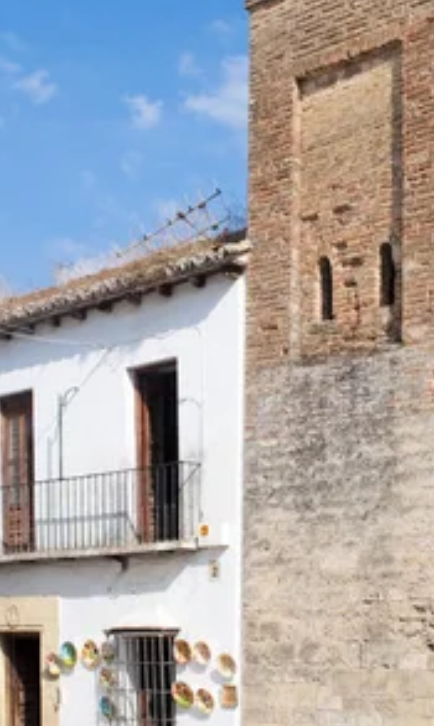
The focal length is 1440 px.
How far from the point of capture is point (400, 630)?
37.4ft

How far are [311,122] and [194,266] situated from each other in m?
1.68

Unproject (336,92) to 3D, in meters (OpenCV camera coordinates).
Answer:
(1.06, -2.40, 12.70)

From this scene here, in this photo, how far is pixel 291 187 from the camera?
42.1 ft

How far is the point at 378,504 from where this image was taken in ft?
38.4

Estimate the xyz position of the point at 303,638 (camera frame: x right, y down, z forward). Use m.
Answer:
(0.73, 2.30, 12.14)

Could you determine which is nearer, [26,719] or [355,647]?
[355,647]

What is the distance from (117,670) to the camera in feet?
45.4

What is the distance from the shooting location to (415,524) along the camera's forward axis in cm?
1143

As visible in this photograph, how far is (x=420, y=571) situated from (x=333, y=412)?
1601 mm

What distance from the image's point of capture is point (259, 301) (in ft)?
42.5

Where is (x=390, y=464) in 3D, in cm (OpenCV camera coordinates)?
(141, 82, 1168)

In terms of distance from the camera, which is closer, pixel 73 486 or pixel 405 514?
pixel 405 514

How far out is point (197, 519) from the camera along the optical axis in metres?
13.1

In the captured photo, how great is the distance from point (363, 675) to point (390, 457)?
1.76m

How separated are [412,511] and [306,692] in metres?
1.84

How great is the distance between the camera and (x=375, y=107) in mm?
12361

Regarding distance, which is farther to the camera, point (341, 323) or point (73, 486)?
point (73, 486)

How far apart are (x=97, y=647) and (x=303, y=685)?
273cm

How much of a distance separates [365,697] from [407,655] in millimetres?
558

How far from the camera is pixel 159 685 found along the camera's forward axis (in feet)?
44.0
